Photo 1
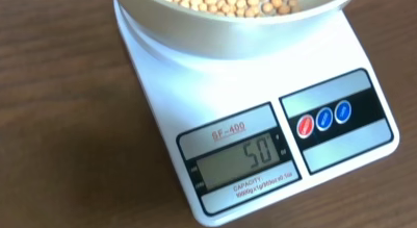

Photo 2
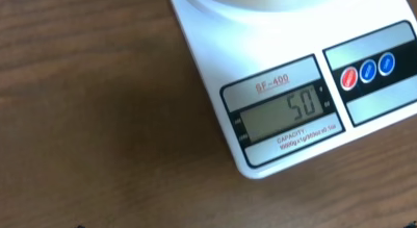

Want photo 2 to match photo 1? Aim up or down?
up
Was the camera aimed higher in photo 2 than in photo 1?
no
